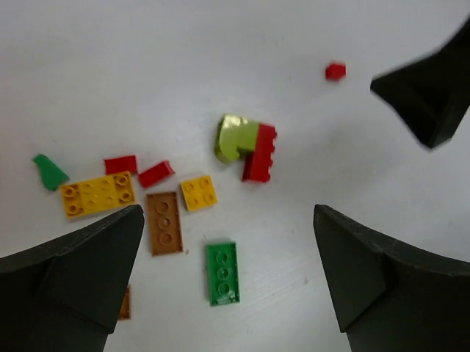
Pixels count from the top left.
- how far and which way, in camera directions (left/right, up/down, forward/back), is the yellow brick at [198, 190] from the green brick at [222, 268]? A rough figure will do.
- Left 2cm / up 8cm / back 1cm
- Is the green brick at [222, 268] less wide than 8cm?
- Yes
- I'm curious, is the yellow brick at [198, 190] narrower than 2cm?
- No
